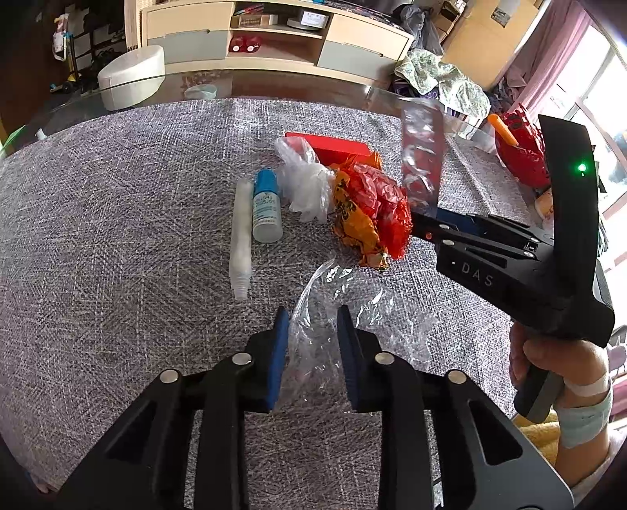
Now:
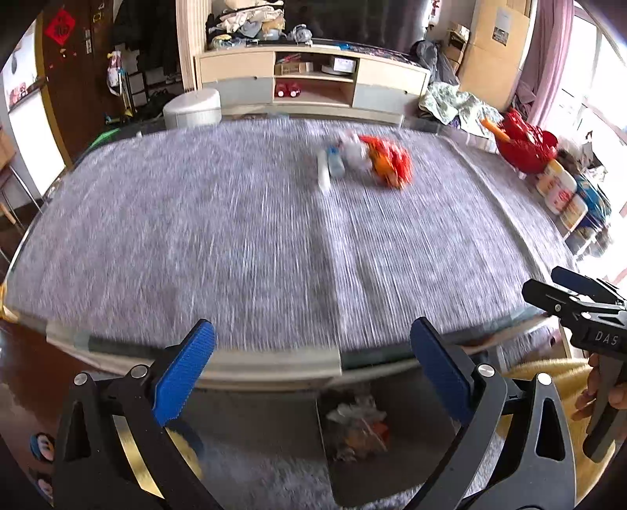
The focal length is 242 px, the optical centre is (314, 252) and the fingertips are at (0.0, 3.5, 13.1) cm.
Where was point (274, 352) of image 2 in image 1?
out of view
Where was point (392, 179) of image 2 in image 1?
[372, 257]
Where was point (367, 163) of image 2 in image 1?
[327, 216]
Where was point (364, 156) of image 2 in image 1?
[323, 203]
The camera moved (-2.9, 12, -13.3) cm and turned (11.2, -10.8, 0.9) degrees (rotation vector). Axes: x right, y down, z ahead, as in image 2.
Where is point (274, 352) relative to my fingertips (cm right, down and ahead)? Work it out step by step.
In image 1: out of view, so can't triangulate
Depth ~ 16.2 cm
Right of the camera ~ -2.9 cm
Down from the camera ~ 7.2 cm
From the fingertips = (right, down, depth) - fingertips = (-2.9, 7.2, 16.2) - (0.0, 3.5, 13.1) = (-2.9, 3.7, 3.1) cm
Is that point where the fingertips would close? no
